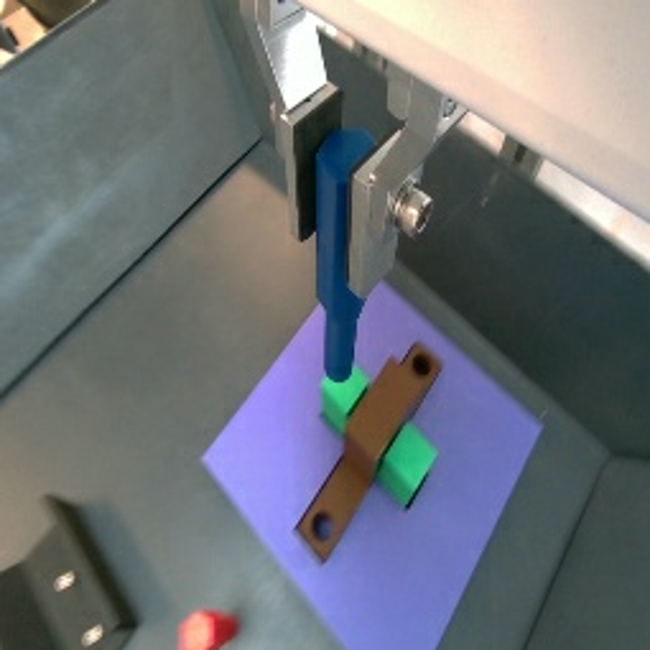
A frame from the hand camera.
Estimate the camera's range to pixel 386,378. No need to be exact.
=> 12 inches.
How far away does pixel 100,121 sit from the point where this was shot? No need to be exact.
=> 19 inches.
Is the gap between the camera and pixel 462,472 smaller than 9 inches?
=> Nope.
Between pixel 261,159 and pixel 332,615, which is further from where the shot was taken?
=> Pixel 261,159.
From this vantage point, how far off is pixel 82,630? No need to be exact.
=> 14 inches.
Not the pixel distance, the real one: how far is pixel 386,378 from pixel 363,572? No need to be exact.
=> 5 inches.
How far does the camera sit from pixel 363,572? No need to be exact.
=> 13 inches.
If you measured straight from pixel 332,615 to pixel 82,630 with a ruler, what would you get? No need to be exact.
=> 9 inches.
